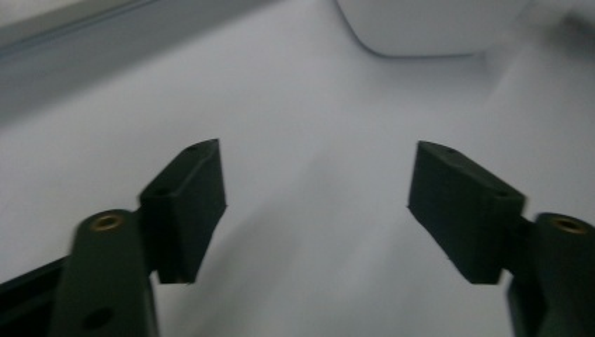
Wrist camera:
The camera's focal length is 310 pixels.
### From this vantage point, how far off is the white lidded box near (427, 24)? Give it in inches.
8in

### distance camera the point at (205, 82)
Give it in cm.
17cm

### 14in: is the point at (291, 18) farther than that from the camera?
No

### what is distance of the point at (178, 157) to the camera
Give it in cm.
9cm

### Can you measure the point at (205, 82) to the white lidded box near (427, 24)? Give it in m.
0.14m

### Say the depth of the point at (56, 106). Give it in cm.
15cm

